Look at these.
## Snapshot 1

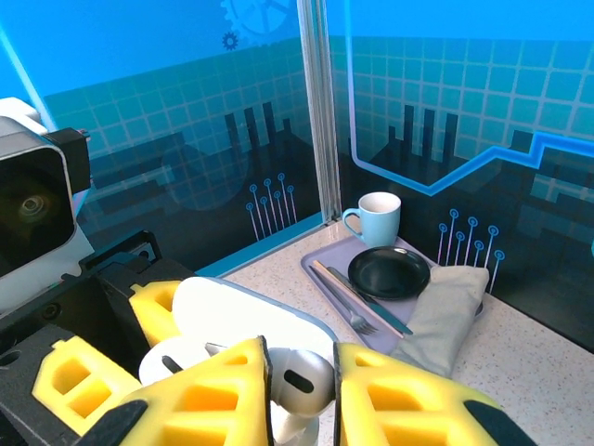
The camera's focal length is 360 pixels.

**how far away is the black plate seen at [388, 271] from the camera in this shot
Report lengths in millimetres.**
699

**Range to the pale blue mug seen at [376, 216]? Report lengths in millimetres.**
708

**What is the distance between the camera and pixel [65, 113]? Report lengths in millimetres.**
565

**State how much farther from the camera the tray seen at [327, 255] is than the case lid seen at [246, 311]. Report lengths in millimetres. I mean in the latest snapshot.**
662

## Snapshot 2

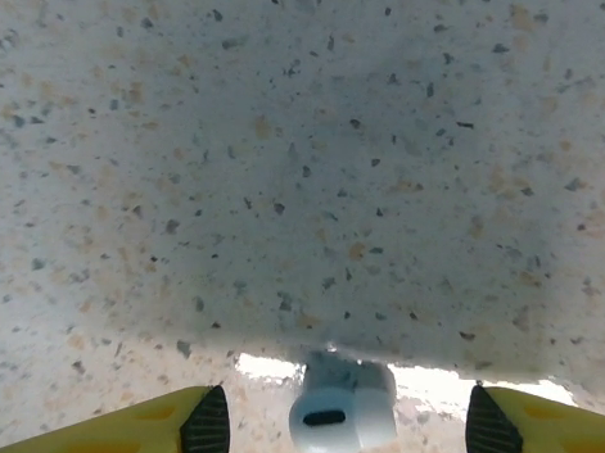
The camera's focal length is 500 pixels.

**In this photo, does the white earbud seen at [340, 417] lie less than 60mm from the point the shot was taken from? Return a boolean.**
False

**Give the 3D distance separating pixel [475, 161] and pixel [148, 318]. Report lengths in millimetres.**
79

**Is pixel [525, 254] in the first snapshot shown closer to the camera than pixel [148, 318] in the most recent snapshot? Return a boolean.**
False

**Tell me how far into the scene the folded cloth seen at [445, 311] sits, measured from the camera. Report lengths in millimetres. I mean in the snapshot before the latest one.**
577

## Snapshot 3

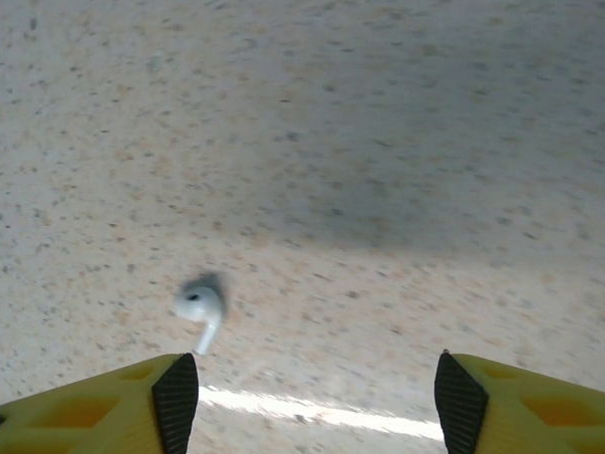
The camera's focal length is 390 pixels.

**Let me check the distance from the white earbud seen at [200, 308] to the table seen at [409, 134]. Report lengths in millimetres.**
116

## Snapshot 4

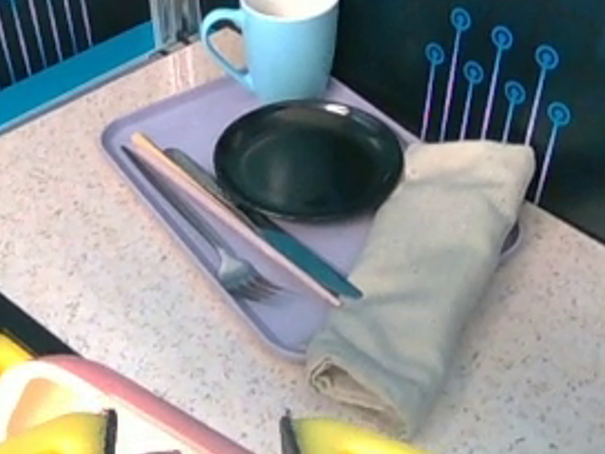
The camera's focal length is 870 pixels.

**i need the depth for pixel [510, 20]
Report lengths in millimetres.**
629

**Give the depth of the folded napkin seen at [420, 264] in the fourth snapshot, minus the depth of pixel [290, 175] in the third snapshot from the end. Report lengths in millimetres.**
509

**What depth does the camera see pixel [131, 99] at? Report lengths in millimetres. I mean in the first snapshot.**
608

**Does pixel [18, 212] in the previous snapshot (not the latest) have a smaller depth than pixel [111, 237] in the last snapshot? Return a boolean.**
True

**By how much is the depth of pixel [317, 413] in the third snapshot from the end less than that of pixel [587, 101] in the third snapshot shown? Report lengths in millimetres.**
50

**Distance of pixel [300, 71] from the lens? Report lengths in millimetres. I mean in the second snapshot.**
98

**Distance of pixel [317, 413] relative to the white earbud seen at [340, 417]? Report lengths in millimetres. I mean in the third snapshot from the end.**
5

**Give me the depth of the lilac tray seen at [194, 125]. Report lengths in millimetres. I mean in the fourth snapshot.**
752

